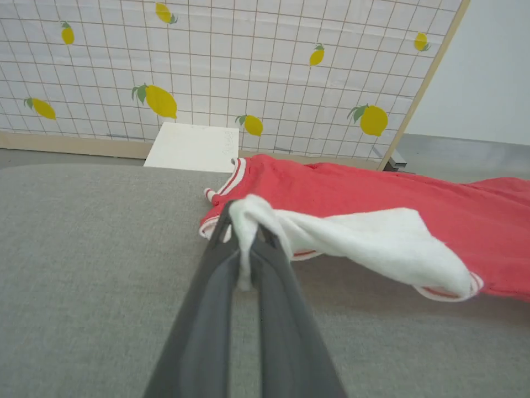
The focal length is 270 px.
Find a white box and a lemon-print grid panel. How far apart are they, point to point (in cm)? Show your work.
White box: pixel (194, 146), depth ≈ 70.2 cm
Lemon-print grid panel: pixel (210, 67), depth ≈ 66.5 cm
Offset across the image ≈ 19.6 cm
Depth offset = 70.2 - 66.5 = 3.7 cm
Distance = √(offset across the image² + depth offset²) = √(19.6² + 3.7²) = 19.9 cm
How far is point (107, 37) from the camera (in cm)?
62.4
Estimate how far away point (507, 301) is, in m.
0.18
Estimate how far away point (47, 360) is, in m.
0.15
